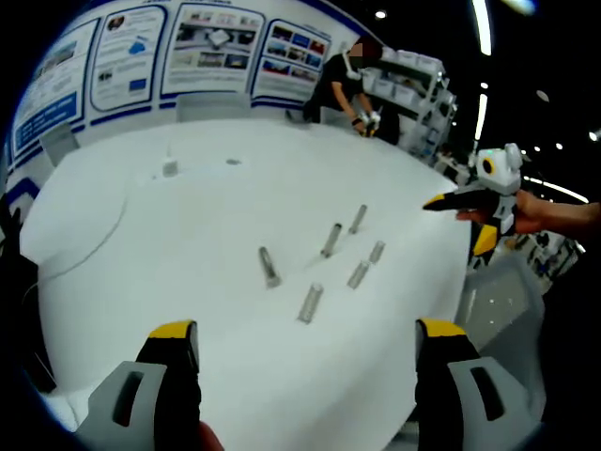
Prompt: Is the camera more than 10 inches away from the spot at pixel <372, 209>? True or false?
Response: true

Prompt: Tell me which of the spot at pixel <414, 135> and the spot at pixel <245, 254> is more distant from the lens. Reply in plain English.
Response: The spot at pixel <414, 135>.

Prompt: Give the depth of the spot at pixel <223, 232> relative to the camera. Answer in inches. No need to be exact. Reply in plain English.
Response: Somewhere near 11 inches.

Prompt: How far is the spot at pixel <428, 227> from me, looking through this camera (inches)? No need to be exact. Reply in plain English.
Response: The camera is 19 inches from the spot at pixel <428, 227>.

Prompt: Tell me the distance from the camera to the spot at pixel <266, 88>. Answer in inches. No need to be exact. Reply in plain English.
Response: Close to 74 inches.

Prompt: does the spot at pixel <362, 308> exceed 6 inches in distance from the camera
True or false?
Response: true

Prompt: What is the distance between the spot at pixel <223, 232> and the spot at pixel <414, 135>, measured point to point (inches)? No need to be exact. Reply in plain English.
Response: It's about 104 inches.

